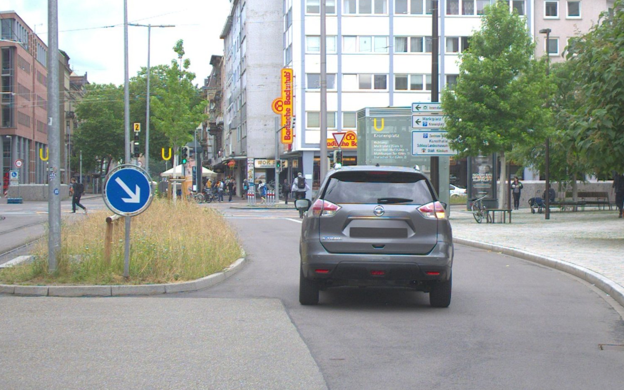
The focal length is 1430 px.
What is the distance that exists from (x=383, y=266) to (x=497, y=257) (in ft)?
42.7

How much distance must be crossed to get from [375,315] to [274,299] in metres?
2.85

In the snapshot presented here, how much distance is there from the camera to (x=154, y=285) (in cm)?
1856

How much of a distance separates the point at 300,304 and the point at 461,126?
111 feet

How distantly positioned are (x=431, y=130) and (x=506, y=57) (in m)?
5.10

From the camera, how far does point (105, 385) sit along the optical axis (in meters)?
10.3

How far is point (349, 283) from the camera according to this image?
53.5 ft

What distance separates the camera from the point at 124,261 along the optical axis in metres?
19.5

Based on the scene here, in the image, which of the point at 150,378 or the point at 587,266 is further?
the point at 587,266

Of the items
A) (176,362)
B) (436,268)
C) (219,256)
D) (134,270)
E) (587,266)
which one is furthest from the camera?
(587,266)

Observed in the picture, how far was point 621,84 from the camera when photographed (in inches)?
1253

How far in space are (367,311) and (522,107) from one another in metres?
33.6

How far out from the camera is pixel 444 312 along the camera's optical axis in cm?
1669

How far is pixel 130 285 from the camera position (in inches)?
733

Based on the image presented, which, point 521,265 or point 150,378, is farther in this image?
point 521,265

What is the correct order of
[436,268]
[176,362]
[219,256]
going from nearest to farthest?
[176,362], [436,268], [219,256]

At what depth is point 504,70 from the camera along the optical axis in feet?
163

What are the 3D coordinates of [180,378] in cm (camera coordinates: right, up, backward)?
(-98, -137, -1077)

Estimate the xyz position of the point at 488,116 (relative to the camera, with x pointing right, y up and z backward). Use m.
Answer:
(6.17, 2.71, -50.01)

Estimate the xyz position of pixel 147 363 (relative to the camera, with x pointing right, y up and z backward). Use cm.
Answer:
(-133, -136, -1169)

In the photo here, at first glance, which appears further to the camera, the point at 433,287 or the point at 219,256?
the point at 219,256

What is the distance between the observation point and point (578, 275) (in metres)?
23.3

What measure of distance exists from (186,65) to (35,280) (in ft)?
126
